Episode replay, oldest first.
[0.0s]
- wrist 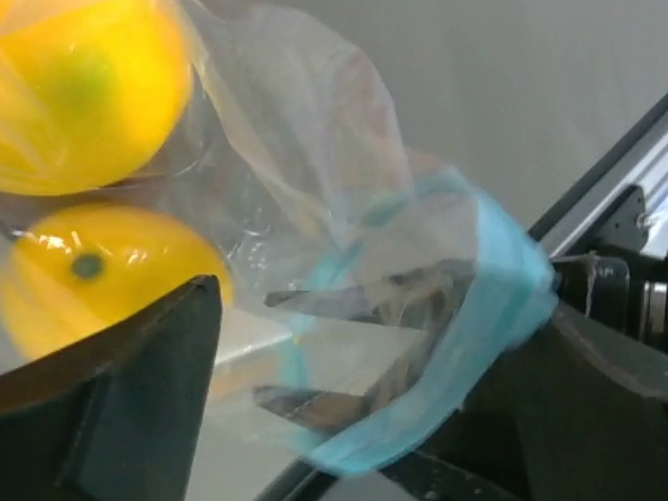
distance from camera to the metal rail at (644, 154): 52.9 cm
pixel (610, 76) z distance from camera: 46.3 cm
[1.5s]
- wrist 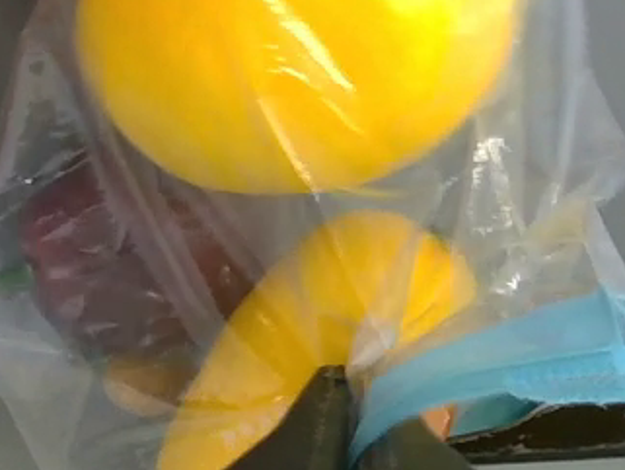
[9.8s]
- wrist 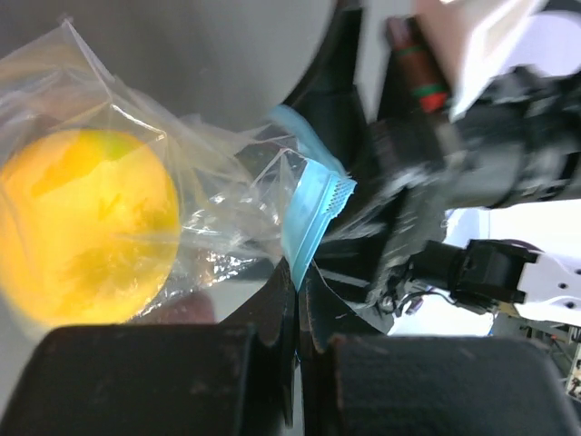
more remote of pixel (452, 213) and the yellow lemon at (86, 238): Pixel (452, 213)
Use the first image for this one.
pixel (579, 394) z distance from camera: 9.4 cm
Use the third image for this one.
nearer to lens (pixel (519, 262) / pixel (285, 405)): Pixel (285, 405)
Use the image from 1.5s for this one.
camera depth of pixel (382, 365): 12.2 cm
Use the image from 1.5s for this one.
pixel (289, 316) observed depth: 13.4 cm
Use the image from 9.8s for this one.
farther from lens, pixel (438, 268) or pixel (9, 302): Pixel (438, 268)
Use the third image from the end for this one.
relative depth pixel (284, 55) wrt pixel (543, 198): -16.9 cm
